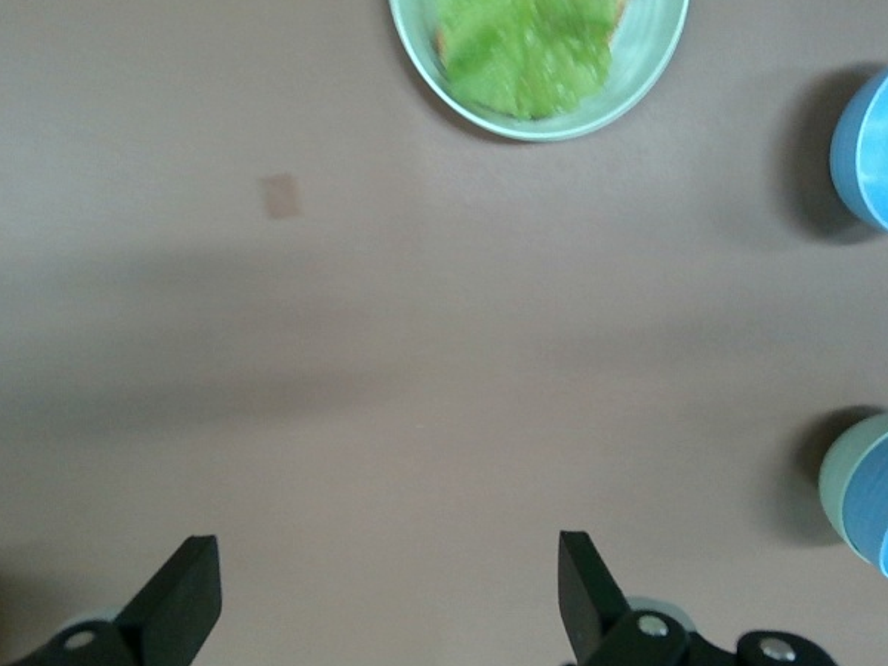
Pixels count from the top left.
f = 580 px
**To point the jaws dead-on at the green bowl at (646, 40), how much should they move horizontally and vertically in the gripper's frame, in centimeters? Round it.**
16 centimeters right, 24 centimeters up.

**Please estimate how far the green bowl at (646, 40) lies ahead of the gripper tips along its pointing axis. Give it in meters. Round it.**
0.25 meters.

